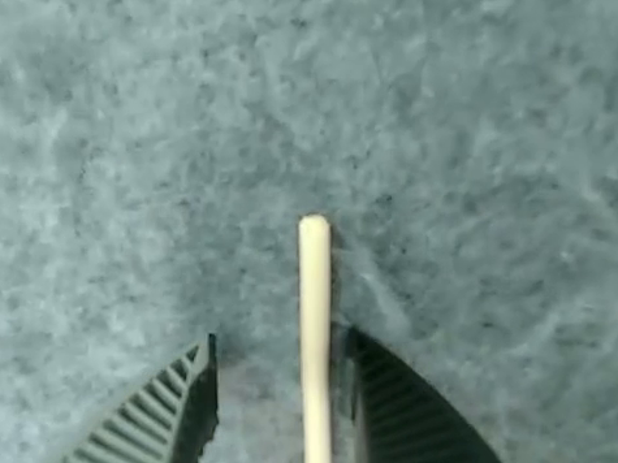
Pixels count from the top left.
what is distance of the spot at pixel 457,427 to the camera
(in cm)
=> The estimated depth of the spot at pixel 457,427 from the camera is 9.5 centimeters.
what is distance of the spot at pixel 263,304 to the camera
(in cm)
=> The estimated depth of the spot at pixel 263,304 from the camera is 11.6 centimeters.
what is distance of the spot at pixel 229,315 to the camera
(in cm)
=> The estimated depth of the spot at pixel 229,315 from the camera is 11.7 centimeters.
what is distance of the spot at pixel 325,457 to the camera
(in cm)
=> The estimated depth of the spot at pixel 325,457 from the camera is 12.5 centimeters.
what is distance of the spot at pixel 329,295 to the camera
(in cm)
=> The estimated depth of the spot at pixel 329,295 from the camera is 11.7 centimeters.
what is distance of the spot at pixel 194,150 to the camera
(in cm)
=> The estimated depth of the spot at pixel 194,150 from the camera is 10.7 centimeters.
